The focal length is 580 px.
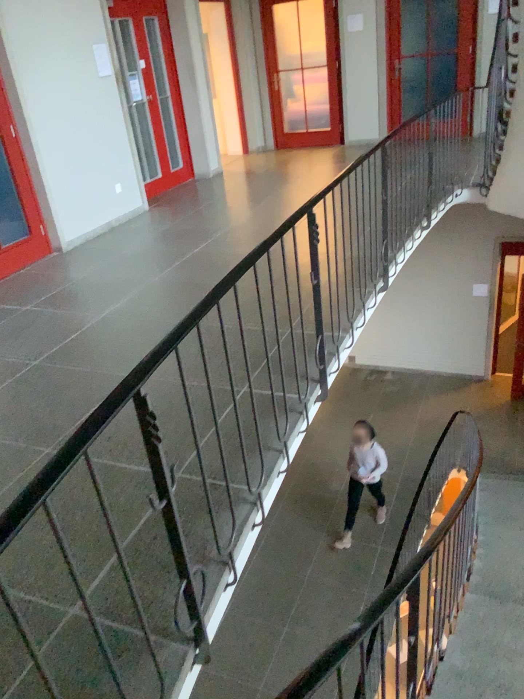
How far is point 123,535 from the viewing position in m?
2.10

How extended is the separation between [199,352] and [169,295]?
240 cm

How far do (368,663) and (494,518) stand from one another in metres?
3.73

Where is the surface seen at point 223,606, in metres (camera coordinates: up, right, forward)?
(-0.91, -0.13, 2.00)

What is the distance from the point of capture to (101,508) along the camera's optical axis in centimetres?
221

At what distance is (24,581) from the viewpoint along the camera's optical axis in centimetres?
194

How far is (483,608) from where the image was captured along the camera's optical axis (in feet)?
11.4

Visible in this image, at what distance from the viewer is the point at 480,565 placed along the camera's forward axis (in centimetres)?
413

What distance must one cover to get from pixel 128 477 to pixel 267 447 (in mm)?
603

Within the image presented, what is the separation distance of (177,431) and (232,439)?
24cm

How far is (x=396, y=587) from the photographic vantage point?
1834 mm

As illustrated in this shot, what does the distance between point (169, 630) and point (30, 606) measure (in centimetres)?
47

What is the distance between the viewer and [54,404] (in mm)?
3016

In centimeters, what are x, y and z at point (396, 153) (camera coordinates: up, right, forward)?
(129, 92, 394)

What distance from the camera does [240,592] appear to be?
7.03ft

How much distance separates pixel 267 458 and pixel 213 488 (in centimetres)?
31

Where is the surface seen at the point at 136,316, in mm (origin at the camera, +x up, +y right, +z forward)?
(169, -836, 3896)

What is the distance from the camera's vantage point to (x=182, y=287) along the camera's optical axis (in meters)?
4.25
